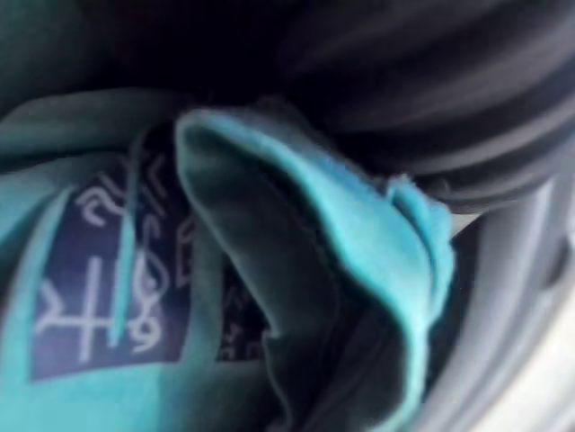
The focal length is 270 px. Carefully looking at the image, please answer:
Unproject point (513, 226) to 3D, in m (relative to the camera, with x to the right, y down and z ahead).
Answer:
(0.079, 0.001, 0.099)

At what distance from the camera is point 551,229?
0.318 feet

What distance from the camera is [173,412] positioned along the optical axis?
0.223 ft

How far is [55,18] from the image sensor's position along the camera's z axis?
0.075 meters

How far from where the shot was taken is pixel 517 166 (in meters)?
0.062

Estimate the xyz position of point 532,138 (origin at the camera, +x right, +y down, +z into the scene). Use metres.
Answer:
(0.049, -0.018, 0.056)

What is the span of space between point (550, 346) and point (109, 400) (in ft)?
0.523

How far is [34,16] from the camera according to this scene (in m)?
0.075

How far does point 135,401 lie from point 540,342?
0.150 metres

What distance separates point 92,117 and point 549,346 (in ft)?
0.608

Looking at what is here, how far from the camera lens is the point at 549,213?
9.4cm

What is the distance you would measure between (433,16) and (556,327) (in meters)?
0.135

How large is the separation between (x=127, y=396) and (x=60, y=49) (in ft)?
0.318

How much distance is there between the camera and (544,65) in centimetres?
4.7

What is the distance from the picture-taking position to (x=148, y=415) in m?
0.066

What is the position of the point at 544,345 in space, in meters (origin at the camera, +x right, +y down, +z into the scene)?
(0.105, 0.051, 0.114)

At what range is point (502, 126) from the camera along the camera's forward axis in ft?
0.180

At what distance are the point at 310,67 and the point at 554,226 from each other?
0.338ft
